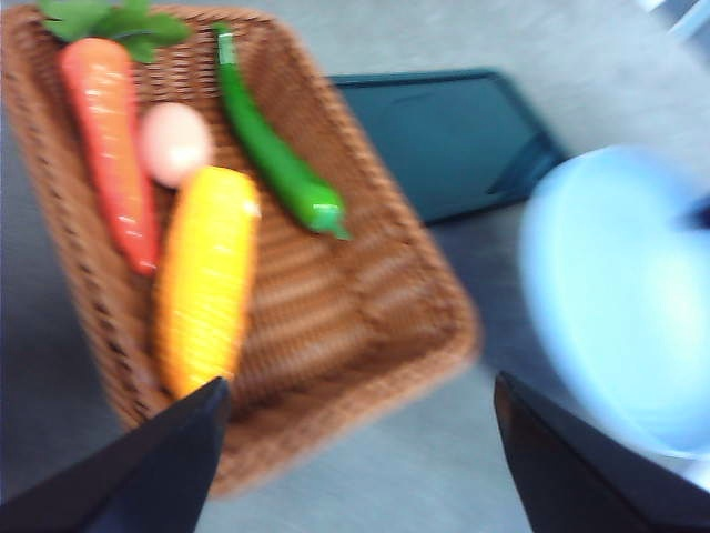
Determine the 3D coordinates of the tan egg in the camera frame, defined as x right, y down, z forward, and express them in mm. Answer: (-113, -74, 305)
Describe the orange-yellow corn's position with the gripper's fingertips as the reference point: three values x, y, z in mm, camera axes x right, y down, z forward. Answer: (-84, -26, 142)
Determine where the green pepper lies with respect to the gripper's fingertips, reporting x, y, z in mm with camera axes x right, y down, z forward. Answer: (-34, -73, 203)
